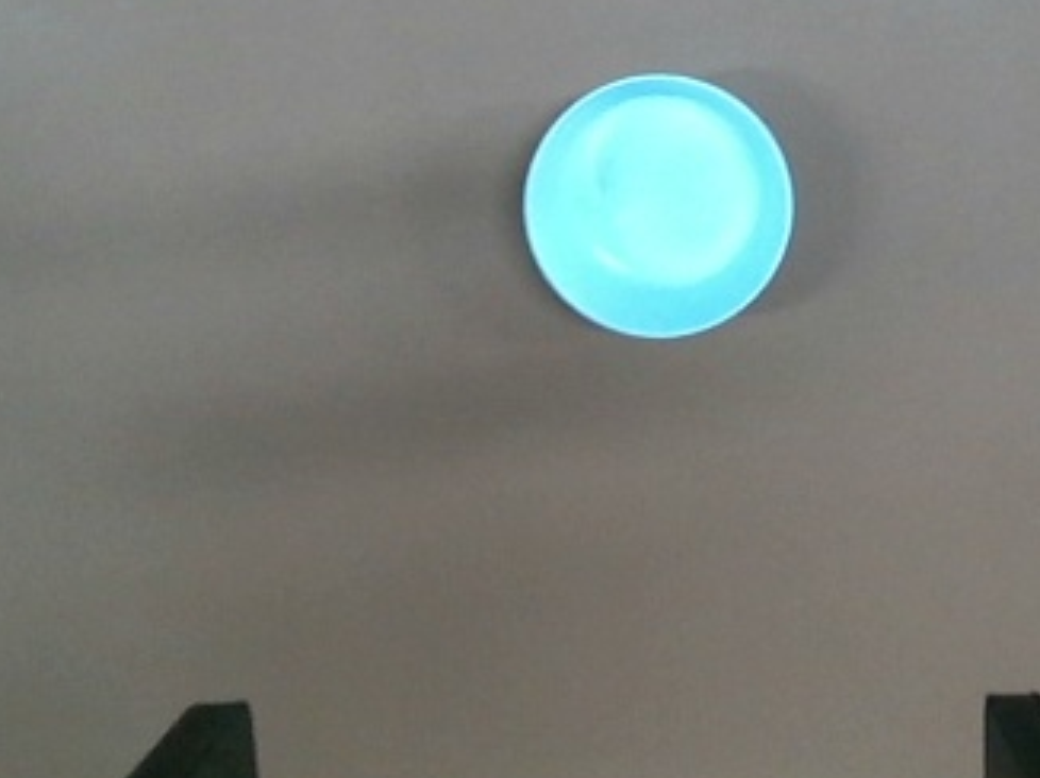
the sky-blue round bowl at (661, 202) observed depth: 0.581 m.
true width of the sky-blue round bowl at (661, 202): 0.122 m.
